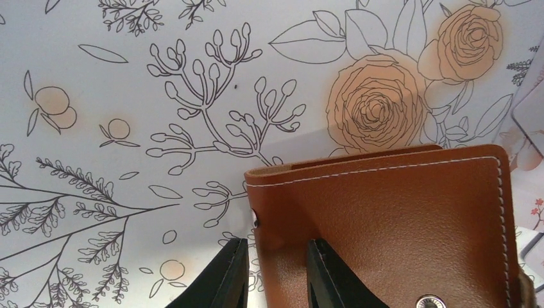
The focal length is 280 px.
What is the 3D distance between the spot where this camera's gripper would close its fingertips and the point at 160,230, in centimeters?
4.3

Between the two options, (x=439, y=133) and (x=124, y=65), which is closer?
(x=124, y=65)

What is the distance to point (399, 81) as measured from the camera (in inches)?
3.90

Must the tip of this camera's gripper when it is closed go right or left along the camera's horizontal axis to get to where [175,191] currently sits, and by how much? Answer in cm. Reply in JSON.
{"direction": "left", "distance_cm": 3.6}

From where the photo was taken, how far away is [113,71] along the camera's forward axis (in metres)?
0.086

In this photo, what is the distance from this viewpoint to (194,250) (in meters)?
0.103

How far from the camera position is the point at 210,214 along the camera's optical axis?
0.101 metres

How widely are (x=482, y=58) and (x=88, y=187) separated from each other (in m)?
0.148

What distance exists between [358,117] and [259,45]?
0.043m

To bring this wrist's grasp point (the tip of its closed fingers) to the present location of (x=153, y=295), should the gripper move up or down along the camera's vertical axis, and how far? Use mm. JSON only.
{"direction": "down", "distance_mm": 20}

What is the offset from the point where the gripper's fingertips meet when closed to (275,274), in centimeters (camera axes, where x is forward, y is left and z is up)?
(0.1, 0.1, -0.8)

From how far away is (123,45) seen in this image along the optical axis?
0.277ft

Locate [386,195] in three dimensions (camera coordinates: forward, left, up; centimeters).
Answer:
(8.8, -3.6, -1.3)

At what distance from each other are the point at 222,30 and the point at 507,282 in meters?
0.120

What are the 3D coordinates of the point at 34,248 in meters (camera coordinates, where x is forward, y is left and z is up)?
(0.095, 0.082, -0.033)

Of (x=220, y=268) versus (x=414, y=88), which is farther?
(x=414, y=88)

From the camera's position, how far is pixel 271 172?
97 mm

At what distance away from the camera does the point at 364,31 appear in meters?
0.093

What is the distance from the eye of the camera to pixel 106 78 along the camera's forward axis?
86mm

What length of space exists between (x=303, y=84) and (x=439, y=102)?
53mm

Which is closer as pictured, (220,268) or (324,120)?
(220,268)

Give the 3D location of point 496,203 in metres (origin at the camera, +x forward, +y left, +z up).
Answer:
(0.084, -0.068, -0.015)

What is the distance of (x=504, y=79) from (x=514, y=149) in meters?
0.030

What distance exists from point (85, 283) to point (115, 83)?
0.241ft

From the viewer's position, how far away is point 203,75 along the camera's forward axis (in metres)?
0.090
